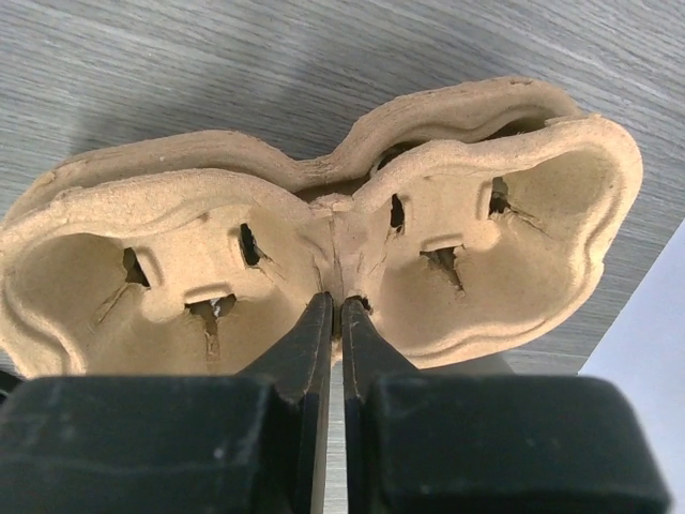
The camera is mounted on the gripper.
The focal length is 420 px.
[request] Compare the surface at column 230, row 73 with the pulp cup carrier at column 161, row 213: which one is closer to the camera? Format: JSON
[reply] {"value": "pulp cup carrier at column 161, row 213"}
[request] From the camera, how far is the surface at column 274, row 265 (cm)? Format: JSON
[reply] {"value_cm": 16.5}
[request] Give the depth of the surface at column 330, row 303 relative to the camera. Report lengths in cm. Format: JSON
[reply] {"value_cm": 13.2}
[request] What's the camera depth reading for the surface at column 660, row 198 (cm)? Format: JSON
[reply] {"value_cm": 26.3}
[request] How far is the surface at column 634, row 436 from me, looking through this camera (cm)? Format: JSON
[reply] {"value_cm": 3.3}
